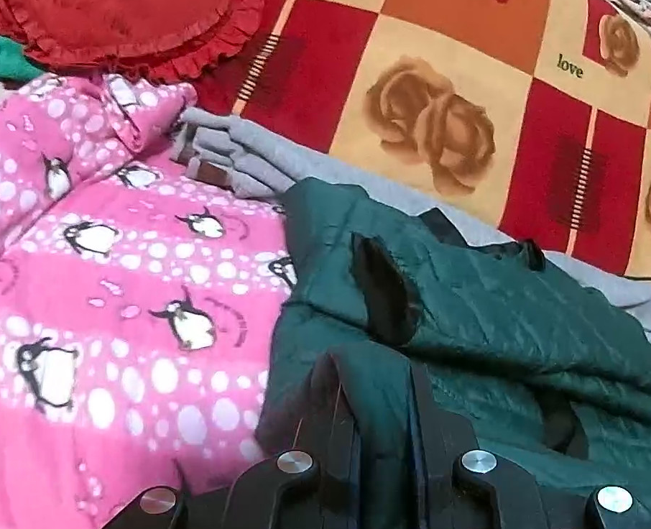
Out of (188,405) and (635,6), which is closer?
(188,405)

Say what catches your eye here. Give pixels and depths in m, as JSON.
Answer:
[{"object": "pink penguin blanket", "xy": [49, 263], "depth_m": 0.301}, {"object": "orange-red rose-pattern blanket", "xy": [458, 40], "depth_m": 0.578}, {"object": "dark green quilted jacket", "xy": [516, 320], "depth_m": 0.297}, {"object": "grey garment", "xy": [257, 155], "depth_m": 0.490}]

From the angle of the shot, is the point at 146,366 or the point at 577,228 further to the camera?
the point at 577,228

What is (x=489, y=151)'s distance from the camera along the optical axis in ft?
1.97

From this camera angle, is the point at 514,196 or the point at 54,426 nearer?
the point at 54,426

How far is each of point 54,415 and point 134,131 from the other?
13.27 inches

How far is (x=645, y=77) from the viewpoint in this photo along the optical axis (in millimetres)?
604

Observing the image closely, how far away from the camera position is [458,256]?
1.098 ft

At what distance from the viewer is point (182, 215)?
1.373 feet

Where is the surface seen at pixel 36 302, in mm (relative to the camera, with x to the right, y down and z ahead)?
(-207, 25, 266)

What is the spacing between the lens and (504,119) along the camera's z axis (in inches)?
23.58

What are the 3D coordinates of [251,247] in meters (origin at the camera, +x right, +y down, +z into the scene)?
(-0.067, -0.015, 0.403)

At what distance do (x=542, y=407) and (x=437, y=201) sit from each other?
0.35 metres

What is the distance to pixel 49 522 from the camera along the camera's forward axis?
17.7cm

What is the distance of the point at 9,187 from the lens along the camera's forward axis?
1.006 ft

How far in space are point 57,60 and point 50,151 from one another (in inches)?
4.56

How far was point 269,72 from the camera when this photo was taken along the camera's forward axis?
1.842 ft

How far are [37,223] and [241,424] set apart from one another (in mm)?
257
